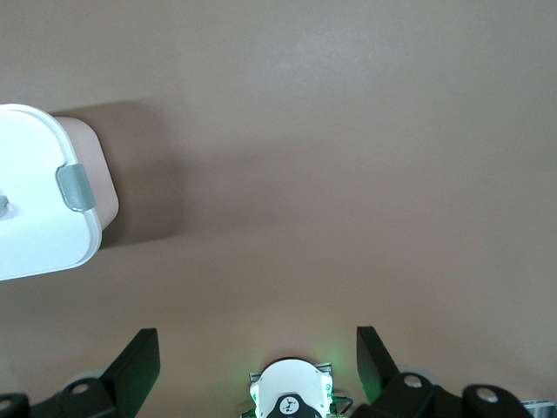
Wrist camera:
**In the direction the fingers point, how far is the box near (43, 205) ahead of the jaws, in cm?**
30.7

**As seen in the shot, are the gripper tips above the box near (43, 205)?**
no

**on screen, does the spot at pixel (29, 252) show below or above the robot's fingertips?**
above

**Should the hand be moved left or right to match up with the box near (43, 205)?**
left

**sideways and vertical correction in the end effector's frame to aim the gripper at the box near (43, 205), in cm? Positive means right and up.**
[-31.4, 3.2]

